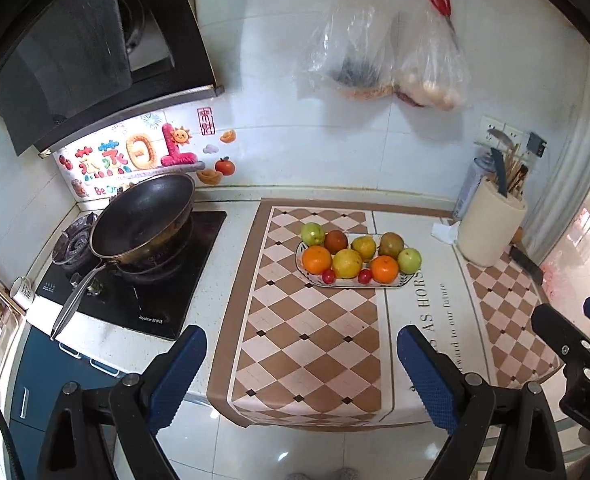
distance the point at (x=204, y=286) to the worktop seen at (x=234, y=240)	6.1 in.
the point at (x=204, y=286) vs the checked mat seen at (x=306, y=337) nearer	The checked mat seen at (x=306, y=337).
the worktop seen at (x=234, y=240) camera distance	25.2 in.
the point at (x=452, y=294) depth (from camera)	19.2 in.
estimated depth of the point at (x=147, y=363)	15.8 in.
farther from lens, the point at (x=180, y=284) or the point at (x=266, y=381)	The point at (x=180, y=284).
